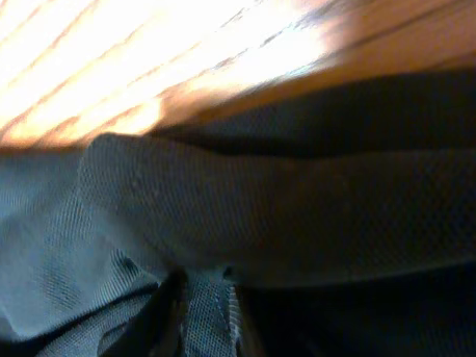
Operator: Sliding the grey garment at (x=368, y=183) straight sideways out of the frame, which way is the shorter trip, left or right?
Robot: right
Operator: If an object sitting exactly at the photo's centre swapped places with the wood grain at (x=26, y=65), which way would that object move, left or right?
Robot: left
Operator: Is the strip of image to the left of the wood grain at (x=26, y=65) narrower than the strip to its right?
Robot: yes
